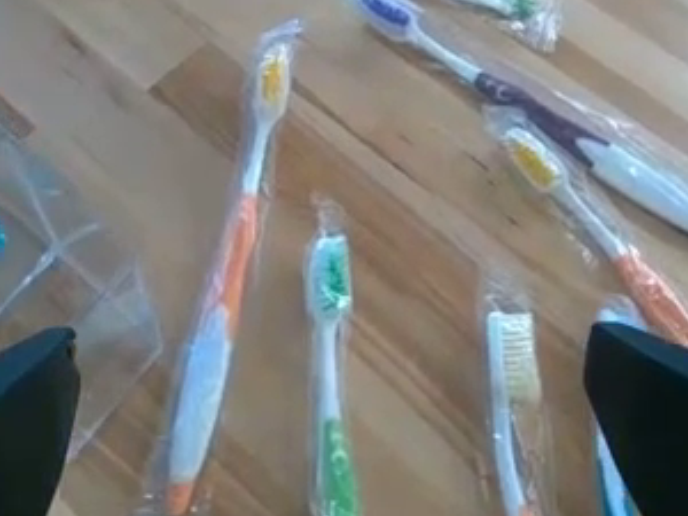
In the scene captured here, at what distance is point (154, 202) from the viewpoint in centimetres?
28.7

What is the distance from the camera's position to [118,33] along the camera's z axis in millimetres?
321

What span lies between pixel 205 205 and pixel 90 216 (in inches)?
1.77

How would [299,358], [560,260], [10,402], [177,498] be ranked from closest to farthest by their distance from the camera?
[10,402] < [177,498] < [299,358] < [560,260]

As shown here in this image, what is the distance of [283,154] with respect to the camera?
302 millimetres

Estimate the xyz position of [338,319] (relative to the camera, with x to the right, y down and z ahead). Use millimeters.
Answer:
(-3, 22, 272)

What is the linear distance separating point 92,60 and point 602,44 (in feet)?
0.746

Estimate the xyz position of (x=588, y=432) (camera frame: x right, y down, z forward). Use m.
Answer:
(0.083, 0.060, 0.266)

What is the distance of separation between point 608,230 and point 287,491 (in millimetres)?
157

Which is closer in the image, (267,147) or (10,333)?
(10,333)

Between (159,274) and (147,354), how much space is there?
0.103 feet

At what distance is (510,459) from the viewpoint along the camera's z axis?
25.6 centimetres

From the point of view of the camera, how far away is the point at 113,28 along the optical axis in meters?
0.321

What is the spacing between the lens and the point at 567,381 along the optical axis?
27.3 centimetres

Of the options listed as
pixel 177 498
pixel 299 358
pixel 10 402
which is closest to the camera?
pixel 10 402

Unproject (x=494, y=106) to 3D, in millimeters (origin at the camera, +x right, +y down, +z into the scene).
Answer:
(63, -65, 320)

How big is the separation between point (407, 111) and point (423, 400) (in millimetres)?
123

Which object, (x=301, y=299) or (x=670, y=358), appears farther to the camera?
(x=301, y=299)

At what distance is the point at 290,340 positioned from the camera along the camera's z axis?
27.0 cm

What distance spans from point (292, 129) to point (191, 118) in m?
0.043

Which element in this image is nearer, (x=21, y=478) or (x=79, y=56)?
(x=21, y=478)

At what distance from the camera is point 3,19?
31.8 centimetres

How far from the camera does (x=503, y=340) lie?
0.269 metres
